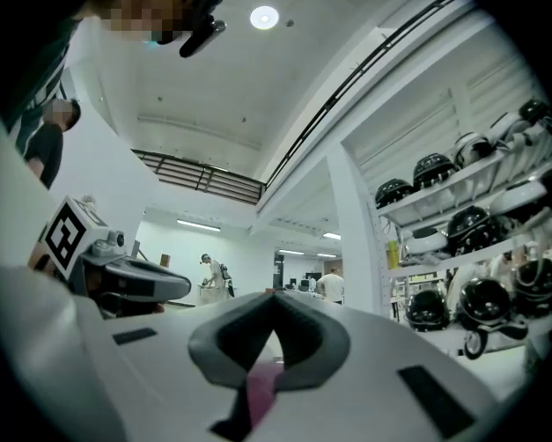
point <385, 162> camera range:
1.511 meters
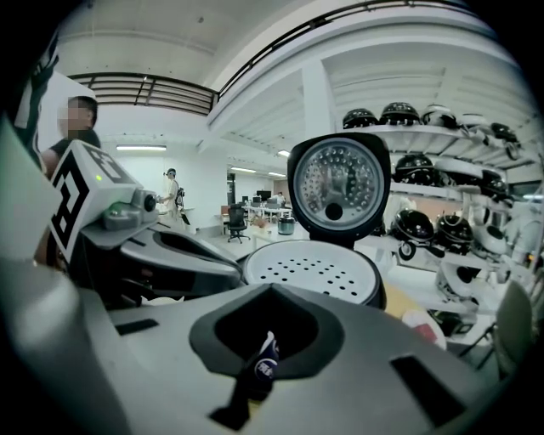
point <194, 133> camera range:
2.148 meters
